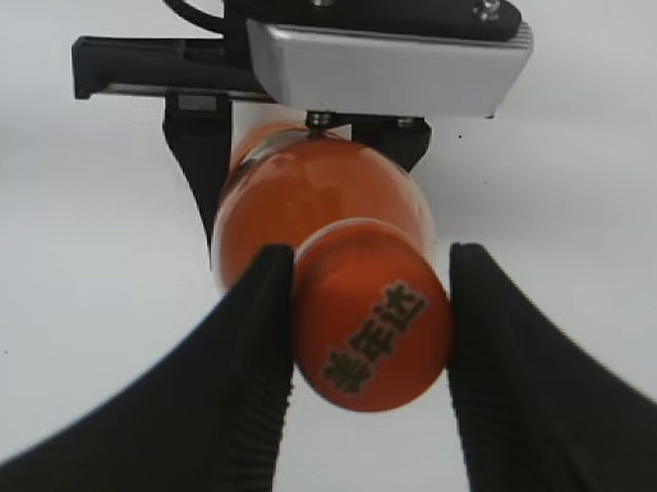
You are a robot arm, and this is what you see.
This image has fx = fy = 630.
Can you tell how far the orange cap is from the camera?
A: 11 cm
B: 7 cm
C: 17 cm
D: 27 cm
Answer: A
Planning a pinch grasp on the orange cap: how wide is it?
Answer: 3 cm
